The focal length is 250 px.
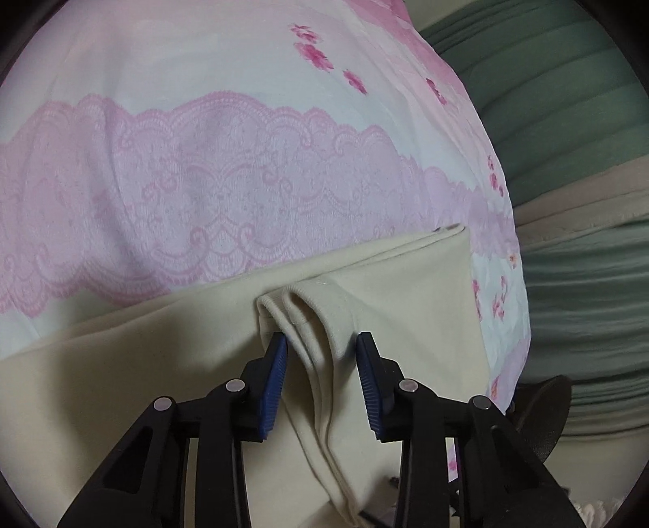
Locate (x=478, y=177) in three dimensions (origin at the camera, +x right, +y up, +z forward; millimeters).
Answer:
(330, 207, 418)

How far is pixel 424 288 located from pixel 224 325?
6.76 inches

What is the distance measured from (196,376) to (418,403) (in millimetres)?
108

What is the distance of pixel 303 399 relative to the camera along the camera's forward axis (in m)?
0.13

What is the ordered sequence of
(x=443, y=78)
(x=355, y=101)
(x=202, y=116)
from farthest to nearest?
(x=443, y=78) > (x=355, y=101) > (x=202, y=116)

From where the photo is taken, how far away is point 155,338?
10.4 cm

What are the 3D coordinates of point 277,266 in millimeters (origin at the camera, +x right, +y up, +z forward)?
(-25, 6, 141)

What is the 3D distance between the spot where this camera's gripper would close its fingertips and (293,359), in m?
0.02

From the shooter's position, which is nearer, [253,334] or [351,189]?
[253,334]

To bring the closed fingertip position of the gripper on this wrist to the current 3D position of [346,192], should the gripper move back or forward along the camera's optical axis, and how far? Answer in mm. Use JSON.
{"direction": "forward", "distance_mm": 47}

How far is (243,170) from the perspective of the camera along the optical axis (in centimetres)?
13.2

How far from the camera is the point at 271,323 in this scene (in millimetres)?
130

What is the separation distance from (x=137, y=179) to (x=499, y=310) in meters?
0.62

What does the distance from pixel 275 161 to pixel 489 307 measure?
0.47 metres

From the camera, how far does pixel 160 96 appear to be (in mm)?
99

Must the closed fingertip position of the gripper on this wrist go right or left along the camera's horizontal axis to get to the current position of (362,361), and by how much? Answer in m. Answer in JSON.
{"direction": "right", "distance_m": 0.020}

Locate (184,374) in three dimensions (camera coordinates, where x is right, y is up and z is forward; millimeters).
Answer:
(-72, -52, 111)

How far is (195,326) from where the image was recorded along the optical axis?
0.12 metres

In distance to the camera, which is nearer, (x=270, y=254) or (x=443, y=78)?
(x=270, y=254)

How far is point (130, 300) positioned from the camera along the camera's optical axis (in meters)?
0.10

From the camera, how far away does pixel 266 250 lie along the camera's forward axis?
5.56 inches

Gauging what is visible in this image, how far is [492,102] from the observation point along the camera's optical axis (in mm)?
996

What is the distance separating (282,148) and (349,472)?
9.23 inches

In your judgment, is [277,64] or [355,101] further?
[355,101]

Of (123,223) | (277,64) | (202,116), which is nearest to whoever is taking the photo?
(123,223)

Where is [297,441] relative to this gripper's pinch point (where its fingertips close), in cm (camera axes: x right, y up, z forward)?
(-1.5, -7.4, 0.8)

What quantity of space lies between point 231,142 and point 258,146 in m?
0.02
